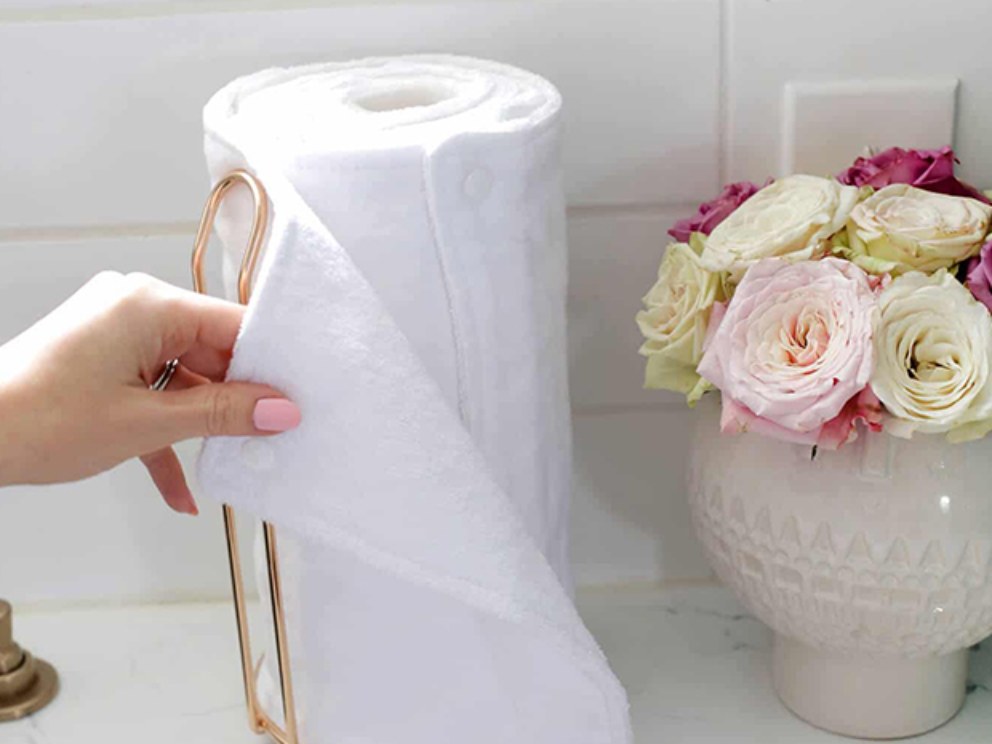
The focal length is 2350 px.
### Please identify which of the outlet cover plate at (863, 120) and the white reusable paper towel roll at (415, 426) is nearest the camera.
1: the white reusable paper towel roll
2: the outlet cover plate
1

